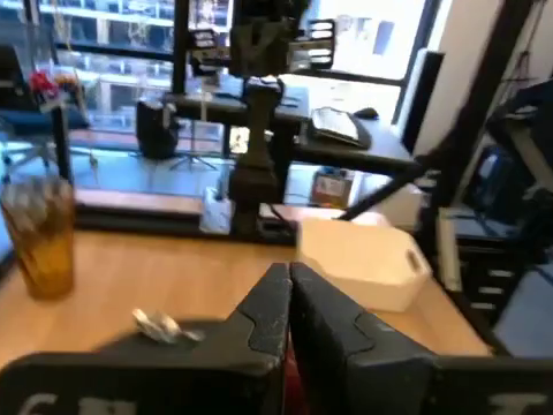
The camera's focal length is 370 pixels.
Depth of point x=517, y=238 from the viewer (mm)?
813
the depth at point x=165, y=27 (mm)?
3104
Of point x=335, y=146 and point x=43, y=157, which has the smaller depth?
point x=335, y=146
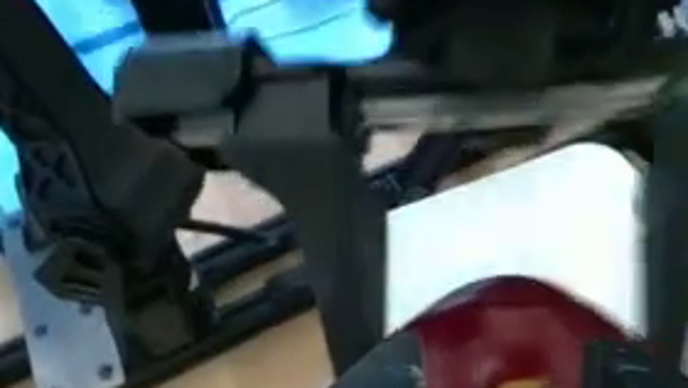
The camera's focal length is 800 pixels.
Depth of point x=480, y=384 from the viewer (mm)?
153
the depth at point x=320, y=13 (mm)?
2481
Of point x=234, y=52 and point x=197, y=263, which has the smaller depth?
point x=234, y=52
